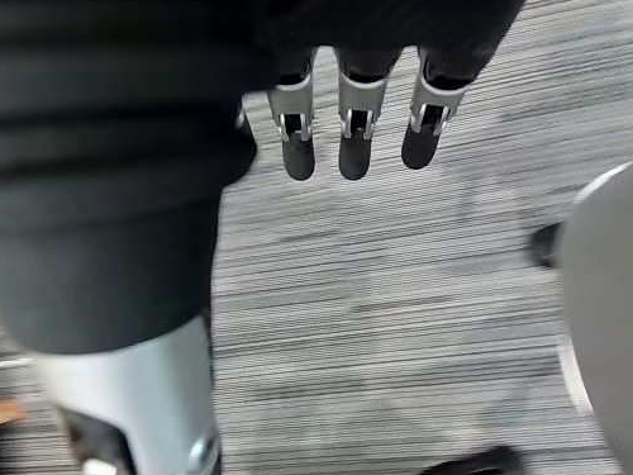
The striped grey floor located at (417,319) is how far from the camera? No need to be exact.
0.55 meters
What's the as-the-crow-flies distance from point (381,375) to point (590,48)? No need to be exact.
0.59 meters
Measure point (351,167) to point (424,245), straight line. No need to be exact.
0.40 meters
